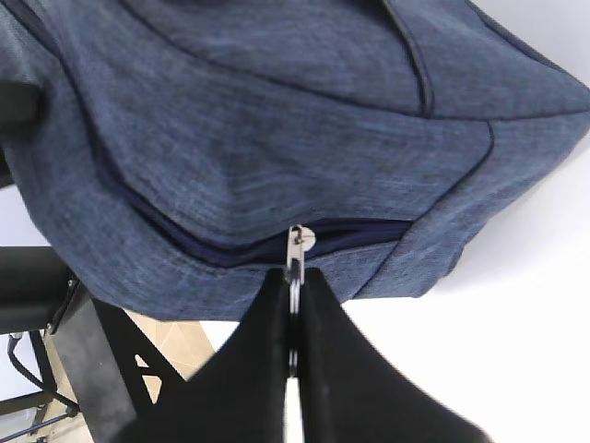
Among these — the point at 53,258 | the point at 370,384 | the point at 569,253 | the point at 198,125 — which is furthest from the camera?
the point at 53,258

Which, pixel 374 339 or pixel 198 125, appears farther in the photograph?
pixel 374 339

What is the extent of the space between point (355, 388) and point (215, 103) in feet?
0.200

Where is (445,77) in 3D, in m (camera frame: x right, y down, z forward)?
(0.043, -0.037, 0.133)

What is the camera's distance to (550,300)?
22.6cm

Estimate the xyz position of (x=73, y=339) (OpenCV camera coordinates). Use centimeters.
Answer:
(-25.3, 15.2, 51.5)

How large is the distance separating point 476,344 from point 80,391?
0.476 meters

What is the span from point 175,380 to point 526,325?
0.431m

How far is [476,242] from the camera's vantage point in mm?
253

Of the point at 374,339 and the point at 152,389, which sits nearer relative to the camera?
the point at 374,339

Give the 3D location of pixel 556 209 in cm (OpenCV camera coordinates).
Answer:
(12.9, 0.2, 22.7)

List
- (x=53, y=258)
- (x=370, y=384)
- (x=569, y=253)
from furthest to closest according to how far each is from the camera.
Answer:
(x=53, y=258)
(x=569, y=253)
(x=370, y=384)

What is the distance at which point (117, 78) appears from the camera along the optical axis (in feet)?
0.316

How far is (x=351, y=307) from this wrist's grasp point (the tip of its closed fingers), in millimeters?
196

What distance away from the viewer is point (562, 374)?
22.0 centimetres

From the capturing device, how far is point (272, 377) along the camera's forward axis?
72 mm

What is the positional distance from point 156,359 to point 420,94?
0.502m

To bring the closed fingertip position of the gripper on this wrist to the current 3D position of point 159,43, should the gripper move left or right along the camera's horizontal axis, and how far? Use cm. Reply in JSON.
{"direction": "left", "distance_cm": 2.6}

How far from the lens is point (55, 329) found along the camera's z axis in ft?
1.617

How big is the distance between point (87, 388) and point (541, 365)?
488 millimetres

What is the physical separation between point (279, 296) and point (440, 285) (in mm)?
190

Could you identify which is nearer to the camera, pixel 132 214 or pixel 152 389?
pixel 132 214

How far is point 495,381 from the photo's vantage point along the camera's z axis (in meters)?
0.241

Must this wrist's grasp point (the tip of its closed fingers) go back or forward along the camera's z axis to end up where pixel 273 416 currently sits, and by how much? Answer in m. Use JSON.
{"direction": "back", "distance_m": 0.060}

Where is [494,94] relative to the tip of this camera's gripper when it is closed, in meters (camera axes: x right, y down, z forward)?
(0.066, -0.062, 0.029)

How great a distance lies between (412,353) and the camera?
27.5 cm

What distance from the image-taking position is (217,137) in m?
0.099
